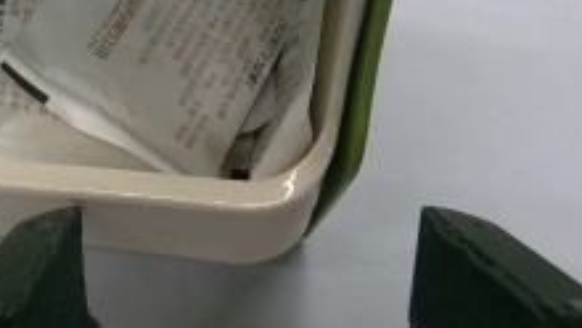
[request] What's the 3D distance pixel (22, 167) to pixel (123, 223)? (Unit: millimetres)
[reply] 19 mm.
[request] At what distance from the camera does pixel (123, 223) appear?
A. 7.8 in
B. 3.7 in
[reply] B. 3.7 in
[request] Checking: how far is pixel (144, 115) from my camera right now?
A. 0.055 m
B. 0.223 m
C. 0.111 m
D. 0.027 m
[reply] C. 0.111 m
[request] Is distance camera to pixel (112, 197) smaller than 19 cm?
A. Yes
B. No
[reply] A. Yes
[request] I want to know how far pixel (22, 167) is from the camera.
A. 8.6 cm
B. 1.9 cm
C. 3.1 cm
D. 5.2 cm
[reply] A. 8.6 cm
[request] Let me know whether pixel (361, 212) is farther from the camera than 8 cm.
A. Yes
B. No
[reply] A. Yes
